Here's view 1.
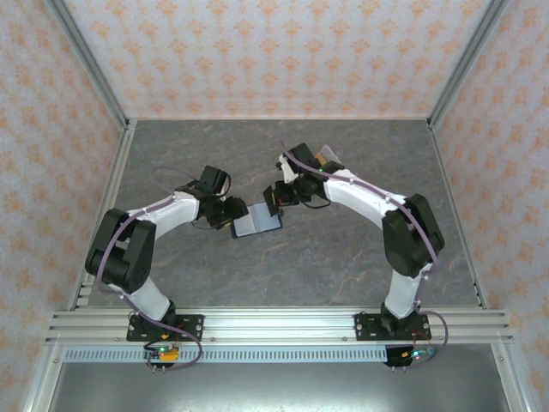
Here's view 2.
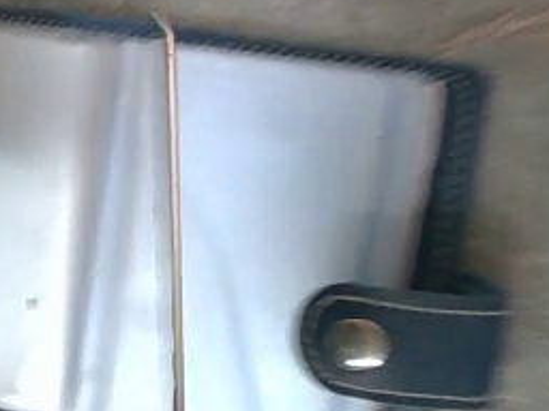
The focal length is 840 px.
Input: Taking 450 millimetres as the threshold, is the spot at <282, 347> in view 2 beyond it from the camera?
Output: No
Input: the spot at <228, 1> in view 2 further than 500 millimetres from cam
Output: No
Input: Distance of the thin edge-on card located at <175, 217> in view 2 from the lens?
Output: About 186 millimetres
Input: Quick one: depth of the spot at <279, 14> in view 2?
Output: About 185 millimetres
